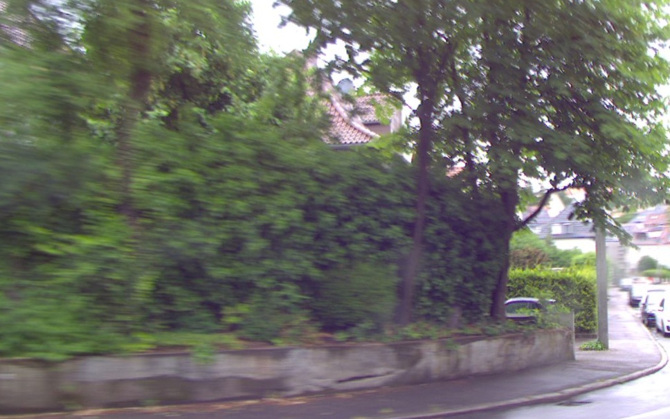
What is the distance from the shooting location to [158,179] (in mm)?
9471

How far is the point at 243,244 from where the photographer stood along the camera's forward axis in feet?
32.4

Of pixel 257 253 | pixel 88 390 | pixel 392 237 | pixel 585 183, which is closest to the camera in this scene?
pixel 88 390

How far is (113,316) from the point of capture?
886 centimetres

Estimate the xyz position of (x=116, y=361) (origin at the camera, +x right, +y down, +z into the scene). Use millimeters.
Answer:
(-2638, 1791, 8522)

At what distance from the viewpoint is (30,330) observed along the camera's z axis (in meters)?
8.32

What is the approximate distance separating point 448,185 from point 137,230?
5.77 metres

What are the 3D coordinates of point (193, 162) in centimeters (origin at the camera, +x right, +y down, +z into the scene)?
(-193, -61, 989)

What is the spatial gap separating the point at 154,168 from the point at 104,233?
1227 millimetres

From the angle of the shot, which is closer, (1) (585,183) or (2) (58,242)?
(2) (58,242)

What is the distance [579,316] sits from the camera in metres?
23.3

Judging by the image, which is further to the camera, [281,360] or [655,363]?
[655,363]

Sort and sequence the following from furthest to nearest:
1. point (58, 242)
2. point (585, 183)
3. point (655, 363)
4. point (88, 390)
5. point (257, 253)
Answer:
point (655, 363) → point (585, 183) → point (257, 253) → point (58, 242) → point (88, 390)

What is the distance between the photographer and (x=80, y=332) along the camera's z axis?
28.2 feet

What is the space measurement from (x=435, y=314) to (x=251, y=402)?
4448 millimetres

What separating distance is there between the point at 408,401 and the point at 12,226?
18.2ft

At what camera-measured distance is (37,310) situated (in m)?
8.49

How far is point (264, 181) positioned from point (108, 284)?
2686 mm

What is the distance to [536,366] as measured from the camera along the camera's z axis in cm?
1338

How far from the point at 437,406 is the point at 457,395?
870 millimetres

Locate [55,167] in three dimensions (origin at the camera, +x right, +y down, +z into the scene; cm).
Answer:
(-353, -49, 932)

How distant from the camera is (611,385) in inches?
448

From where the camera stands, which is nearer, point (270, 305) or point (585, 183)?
point (270, 305)
